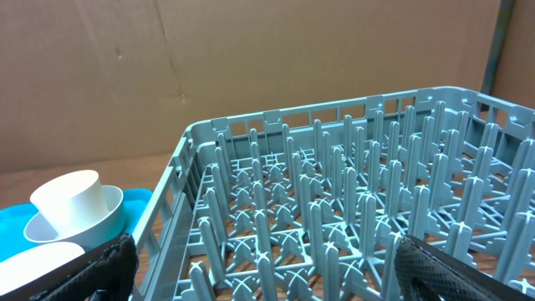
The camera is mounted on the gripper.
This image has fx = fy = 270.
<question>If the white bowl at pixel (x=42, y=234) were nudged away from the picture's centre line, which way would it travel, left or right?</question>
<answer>Left.</answer>
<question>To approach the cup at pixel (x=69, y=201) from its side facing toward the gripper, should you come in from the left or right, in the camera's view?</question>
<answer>Right.</answer>
